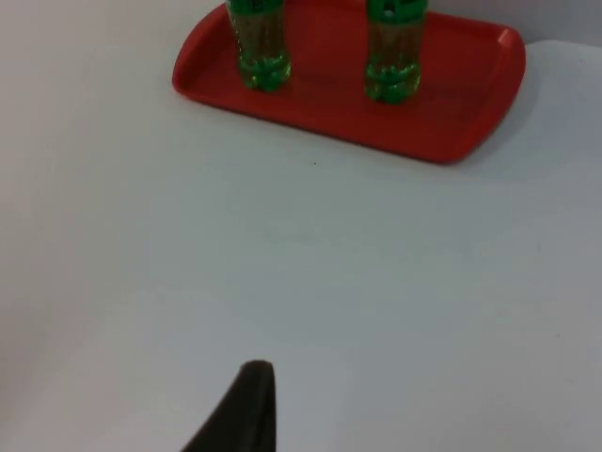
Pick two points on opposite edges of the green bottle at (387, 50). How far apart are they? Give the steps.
Physical size ≈ 5.1 cm
Edges: (368, 50), (418, 52)
Size in pixels = √((418 - 368)² + (52 - 50)²) = 50 px
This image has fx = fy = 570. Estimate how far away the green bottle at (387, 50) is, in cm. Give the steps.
Depth = focal length × physical size / size in pixels = 570 × 5.1 / 50 = 58.1 cm
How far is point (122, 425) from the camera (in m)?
0.412
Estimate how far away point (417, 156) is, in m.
0.570
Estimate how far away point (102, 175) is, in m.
0.587
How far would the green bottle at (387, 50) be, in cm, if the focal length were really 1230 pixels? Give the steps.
Depth = focal length × physical size / size in pixels = 1230 × 5.1 / 50 = 125.5 cm
